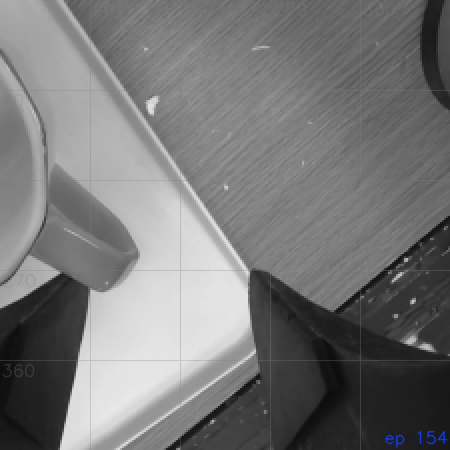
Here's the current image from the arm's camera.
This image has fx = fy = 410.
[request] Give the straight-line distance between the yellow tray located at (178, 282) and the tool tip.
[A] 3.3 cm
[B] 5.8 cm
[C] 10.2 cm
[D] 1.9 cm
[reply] [C]
